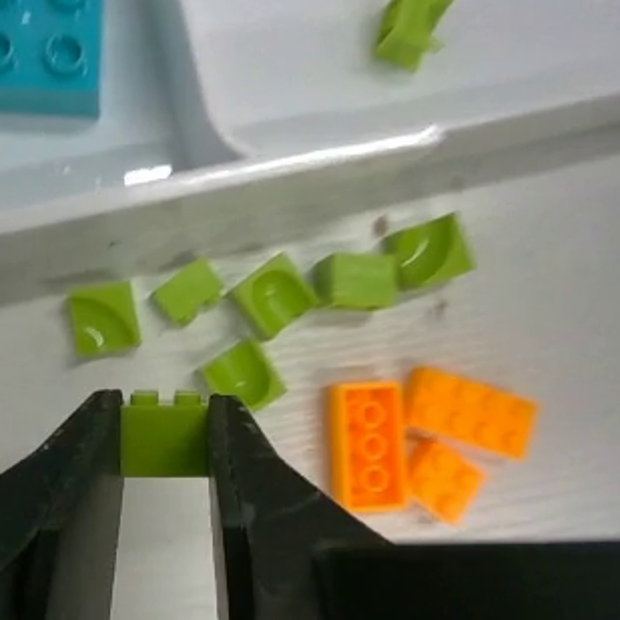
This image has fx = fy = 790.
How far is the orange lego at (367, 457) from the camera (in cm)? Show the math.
True size ≈ 3.2 cm
Opposite edges: (364, 382), (370, 512)
Apparent size = √((370 - 364)² + (512 - 382)²) = 130 px
Depth = focal length · true size / apparent size = 790 · 3.2 / 130 = 19.4 cm
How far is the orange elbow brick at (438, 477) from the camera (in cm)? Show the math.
True size ≈ 1.8 cm
Opposite edges: (412, 460), (470, 499)
Apparent size = √((470 - 412)² + (499 - 460)²) = 70 px
Depth = focal length · true size / apparent size = 790 · 1.8 / 70 = 20.3 cm
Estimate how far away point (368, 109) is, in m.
0.206
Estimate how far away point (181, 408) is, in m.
0.141
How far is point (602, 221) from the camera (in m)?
0.216
